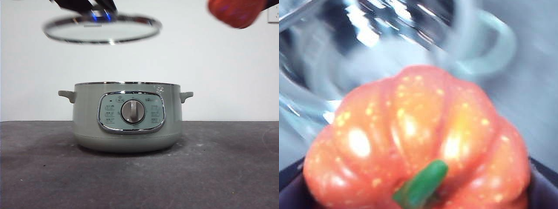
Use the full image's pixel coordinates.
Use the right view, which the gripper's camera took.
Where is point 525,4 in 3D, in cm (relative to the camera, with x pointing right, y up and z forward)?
(16.1, 15.2, 50.2)

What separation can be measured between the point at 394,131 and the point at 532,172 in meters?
0.054

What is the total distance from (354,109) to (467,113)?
0.118 ft

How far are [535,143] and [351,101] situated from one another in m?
0.327

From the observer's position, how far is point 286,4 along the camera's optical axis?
1.283 ft

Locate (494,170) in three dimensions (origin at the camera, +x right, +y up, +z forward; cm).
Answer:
(2.3, -2.0, 10.4)

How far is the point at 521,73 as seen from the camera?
1.452 feet

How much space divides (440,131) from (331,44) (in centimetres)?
37.8

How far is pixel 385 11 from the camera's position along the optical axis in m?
0.449

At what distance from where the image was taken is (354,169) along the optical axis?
101mm

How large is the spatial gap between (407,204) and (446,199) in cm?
1.4

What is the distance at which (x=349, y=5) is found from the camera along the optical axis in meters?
0.441

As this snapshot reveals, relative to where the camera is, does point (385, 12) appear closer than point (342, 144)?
No

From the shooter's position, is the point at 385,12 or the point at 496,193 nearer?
the point at 496,193

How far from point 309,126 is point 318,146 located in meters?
0.225

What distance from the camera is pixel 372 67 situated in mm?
458

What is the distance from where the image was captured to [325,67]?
42.7cm

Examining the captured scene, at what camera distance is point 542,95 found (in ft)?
1.384

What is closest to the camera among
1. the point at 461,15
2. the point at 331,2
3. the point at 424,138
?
the point at 424,138

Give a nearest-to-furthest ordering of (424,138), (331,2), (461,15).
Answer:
(424,138)
(461,15)
(331,2)

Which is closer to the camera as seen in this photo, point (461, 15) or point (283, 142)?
point (461, 15)

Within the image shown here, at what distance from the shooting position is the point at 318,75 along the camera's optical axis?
1.328 feet

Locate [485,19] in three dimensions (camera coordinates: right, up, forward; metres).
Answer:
(0.068, 0.086, 0.337)
